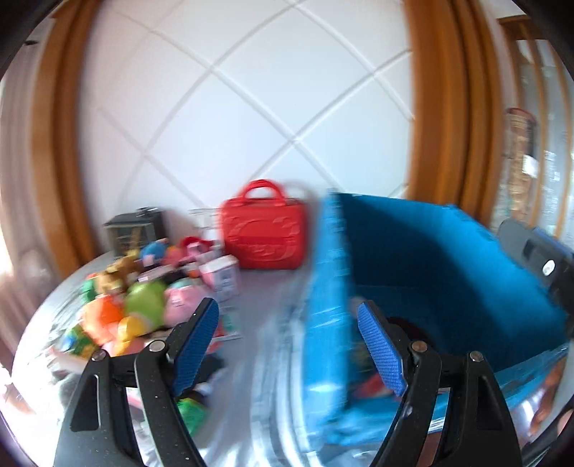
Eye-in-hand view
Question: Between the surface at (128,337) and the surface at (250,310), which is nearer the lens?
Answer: the surface at (128,337)

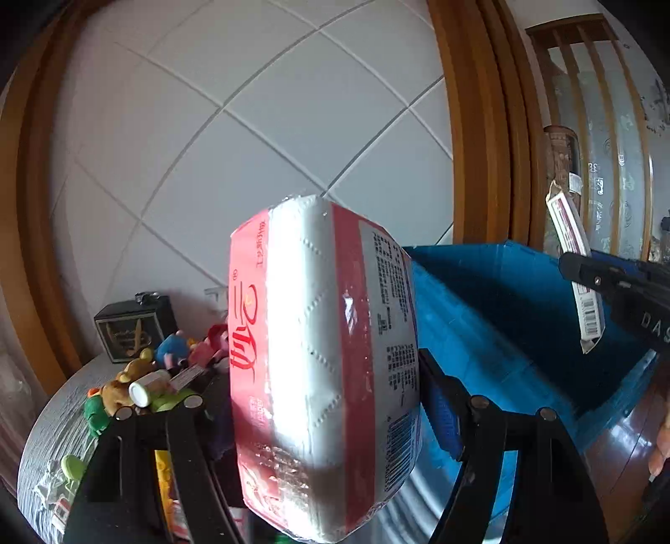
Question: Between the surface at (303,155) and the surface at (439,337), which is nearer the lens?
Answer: the surface at (439,337)

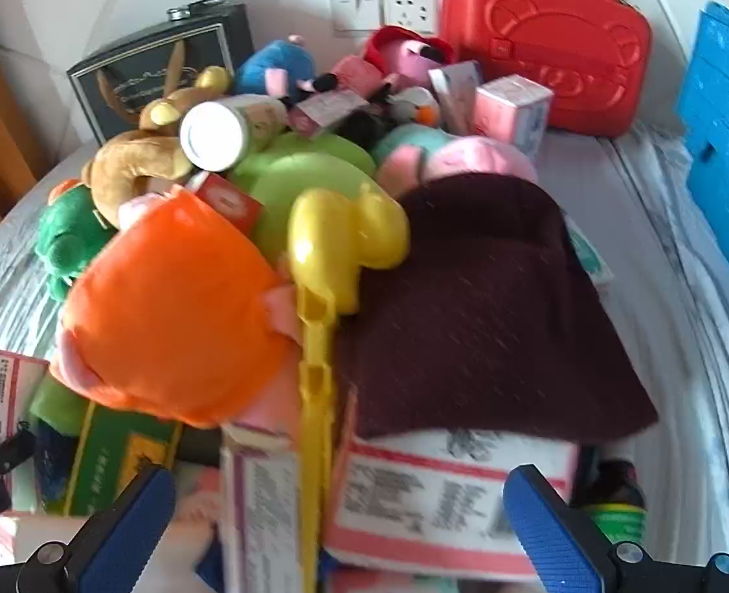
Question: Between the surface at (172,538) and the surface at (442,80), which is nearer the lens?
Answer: the surface at (172,538)

